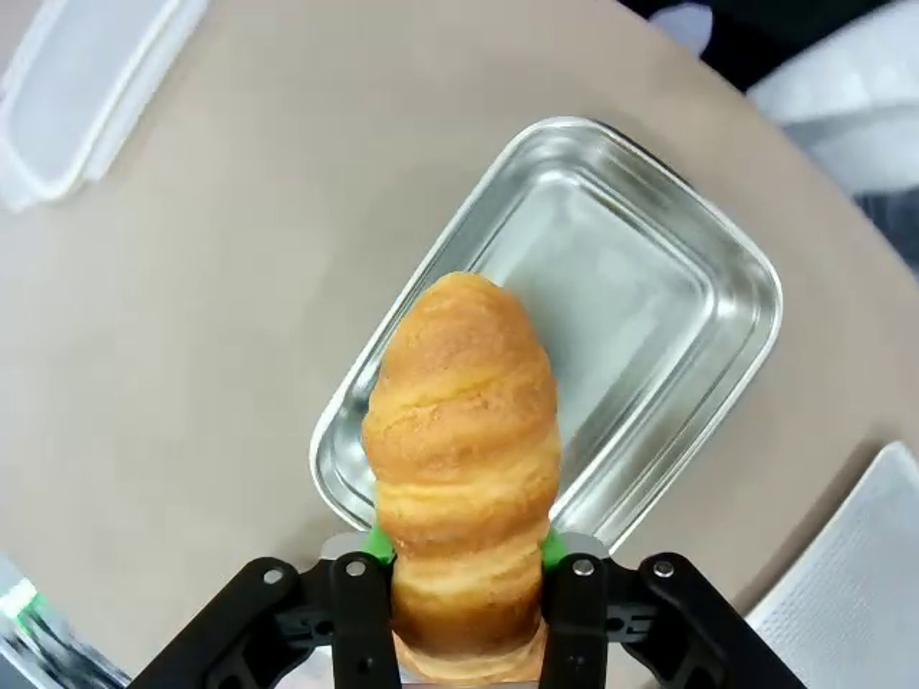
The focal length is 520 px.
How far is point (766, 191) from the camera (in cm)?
21.7
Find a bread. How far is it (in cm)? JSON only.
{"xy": [461, 427], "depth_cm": 9.9}
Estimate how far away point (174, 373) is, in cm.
26.6
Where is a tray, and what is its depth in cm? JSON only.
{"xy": [652, 302], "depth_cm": 23.0}
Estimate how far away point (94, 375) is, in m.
0.274
